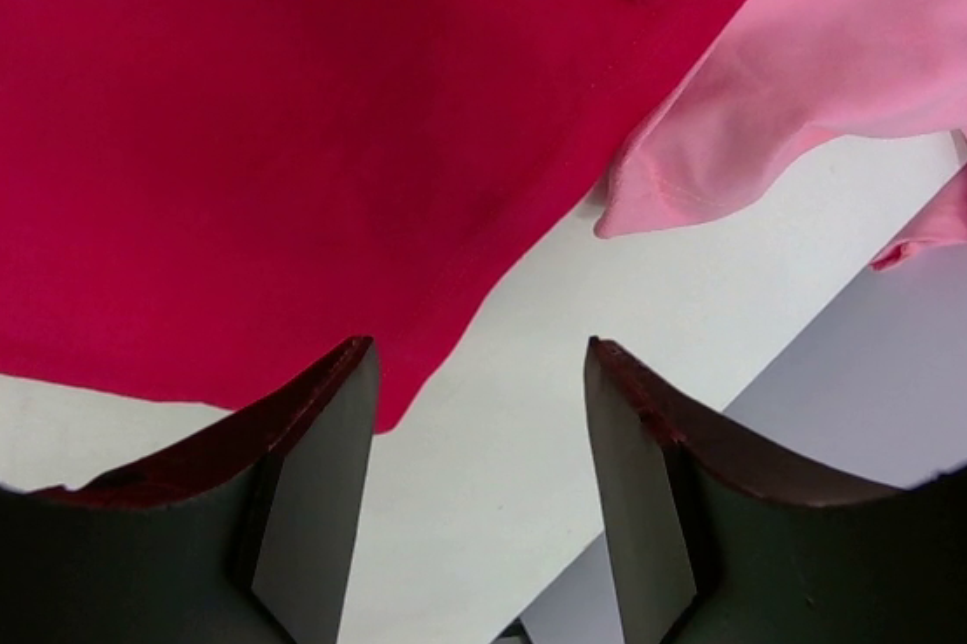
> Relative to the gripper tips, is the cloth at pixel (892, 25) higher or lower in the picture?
Higher.
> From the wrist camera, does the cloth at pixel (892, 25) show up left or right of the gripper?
Right.
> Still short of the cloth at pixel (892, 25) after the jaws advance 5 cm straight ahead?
Yes.
